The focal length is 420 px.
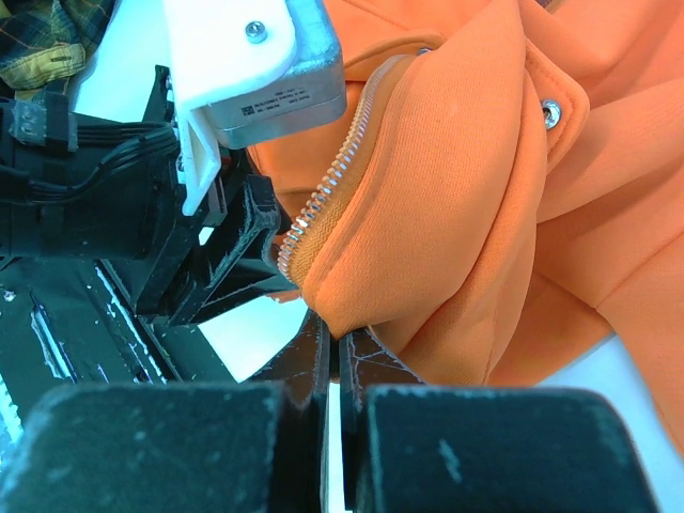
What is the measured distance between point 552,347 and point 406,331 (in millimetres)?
150

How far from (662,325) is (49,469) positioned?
0.767ft

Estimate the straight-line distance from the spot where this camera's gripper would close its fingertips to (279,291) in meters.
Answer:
0.099

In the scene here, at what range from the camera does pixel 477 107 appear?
0.104 m

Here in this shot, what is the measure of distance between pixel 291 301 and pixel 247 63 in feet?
0.658

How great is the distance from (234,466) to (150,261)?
0.489ft

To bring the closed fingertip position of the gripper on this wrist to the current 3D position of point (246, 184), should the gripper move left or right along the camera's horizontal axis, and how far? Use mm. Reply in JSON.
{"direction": "left", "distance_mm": 33}

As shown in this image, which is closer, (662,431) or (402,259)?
(402,259)

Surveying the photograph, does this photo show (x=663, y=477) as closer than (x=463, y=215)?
No

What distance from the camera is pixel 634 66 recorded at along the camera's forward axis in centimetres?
20.5

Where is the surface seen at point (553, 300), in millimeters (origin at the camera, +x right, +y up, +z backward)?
(115, -23, -226)

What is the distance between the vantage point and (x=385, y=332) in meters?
0.116

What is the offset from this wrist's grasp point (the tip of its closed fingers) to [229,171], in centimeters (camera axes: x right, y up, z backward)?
(-3.9, 4.8, -0.1)

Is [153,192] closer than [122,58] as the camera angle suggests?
Yes

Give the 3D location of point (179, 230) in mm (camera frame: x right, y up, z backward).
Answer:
(-56, 10, -143)

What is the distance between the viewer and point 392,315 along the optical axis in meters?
0.107

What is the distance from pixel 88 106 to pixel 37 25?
112 millimetres

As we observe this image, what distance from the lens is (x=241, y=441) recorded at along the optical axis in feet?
0.104

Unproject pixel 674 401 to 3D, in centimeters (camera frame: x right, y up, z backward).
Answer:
(15.4, -6.7, -19.2)

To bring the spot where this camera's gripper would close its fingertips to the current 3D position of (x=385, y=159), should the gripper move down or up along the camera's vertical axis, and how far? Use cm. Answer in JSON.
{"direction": "up", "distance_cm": 4.1}

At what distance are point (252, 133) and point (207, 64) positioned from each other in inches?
1.06

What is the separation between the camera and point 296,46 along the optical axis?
0.348ft

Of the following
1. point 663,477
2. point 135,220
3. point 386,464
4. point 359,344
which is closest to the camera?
point 386,464

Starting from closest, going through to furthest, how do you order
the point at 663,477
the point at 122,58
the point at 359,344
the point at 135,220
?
the point at 359,344 < the point at 135,220 < the point at 663,477 < the point at 122,58

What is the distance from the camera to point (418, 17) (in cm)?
26.0

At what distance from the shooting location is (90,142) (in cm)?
14.7

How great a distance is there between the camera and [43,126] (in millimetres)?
140
